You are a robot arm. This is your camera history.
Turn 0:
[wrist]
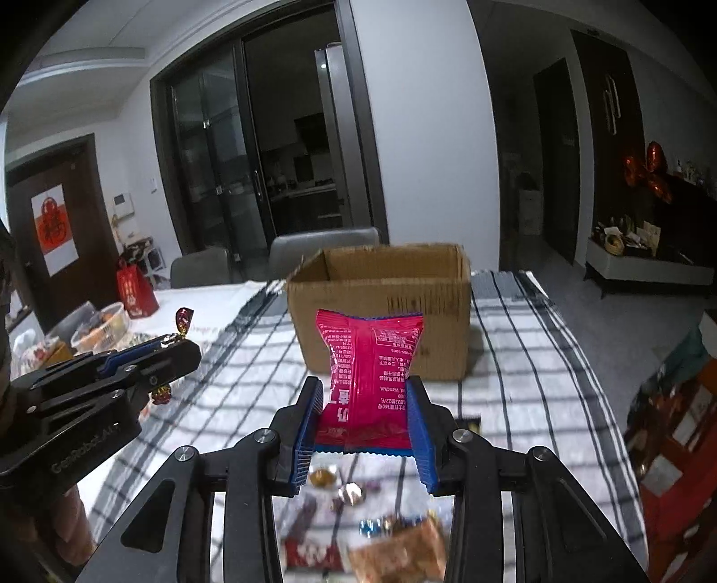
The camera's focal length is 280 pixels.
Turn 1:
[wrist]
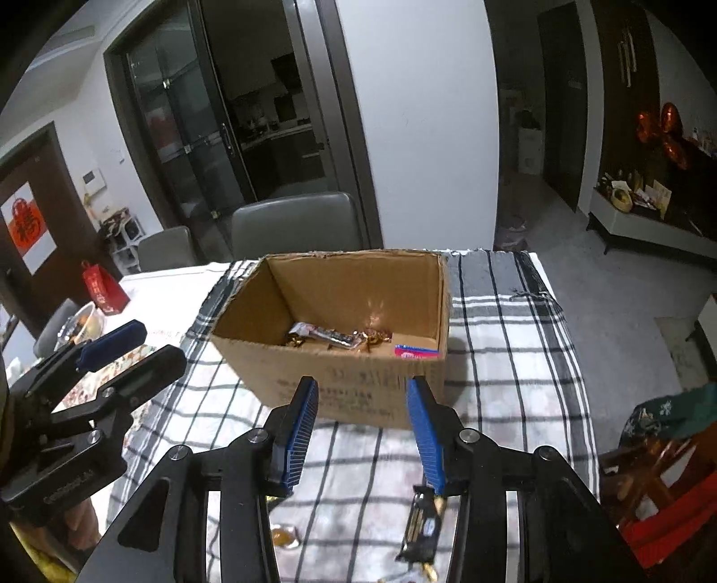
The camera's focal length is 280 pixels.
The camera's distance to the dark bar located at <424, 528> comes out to 21.1 cm.
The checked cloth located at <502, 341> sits 36.5 cm from the camera.
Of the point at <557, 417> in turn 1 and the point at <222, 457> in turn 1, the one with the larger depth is the point at <557, 417> in turn 1.
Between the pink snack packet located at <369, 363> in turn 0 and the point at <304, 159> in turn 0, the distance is 396.9 cm.
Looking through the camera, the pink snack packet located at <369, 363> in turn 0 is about 11.5 cm away.
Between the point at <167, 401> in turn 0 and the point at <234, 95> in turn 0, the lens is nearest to the point at <167, 401> in turn 0.
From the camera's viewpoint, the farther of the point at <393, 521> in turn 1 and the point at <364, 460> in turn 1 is the point at <364, 460> in turn 1.
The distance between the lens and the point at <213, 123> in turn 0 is 132.1 cm.
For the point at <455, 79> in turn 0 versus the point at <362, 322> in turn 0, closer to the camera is the point at <362, 322> in turn 0.
